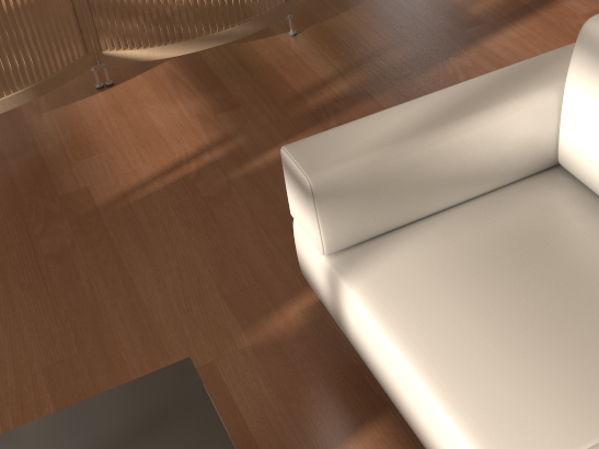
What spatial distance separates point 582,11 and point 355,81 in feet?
3.06

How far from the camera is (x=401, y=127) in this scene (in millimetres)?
2124

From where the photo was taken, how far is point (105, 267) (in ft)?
9.16

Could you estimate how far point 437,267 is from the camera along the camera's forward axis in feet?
6.67

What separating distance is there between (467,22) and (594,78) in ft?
5.38

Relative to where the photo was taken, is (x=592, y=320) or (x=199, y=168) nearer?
(x=592, y=320)

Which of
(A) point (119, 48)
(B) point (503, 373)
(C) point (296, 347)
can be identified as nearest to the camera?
(B) point (503, 373)

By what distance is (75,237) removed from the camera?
2.92 meters

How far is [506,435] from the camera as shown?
1.69 meters

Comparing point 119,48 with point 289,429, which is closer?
point 289,429

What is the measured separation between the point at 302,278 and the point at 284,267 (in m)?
0.07

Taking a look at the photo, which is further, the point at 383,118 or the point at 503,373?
the point at 383,118

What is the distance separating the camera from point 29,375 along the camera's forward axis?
2498mm

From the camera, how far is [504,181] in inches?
87.5

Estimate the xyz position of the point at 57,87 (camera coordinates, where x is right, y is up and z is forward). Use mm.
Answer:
(-854, 486, 3430)

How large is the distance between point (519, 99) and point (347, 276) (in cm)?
56

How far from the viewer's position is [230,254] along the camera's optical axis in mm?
2765

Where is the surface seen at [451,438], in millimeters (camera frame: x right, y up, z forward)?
(273, -383, 1750)

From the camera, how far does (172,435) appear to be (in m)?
1.90

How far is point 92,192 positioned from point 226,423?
109 cm

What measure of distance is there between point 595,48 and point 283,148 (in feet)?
2.32

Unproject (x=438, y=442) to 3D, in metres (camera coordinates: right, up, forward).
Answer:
(0.26, -0.40, 1.81)

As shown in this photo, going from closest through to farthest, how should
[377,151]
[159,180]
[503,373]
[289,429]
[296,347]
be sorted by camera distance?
[503,373] < [377,151] < [289,429] < [296,347] < [159,180]
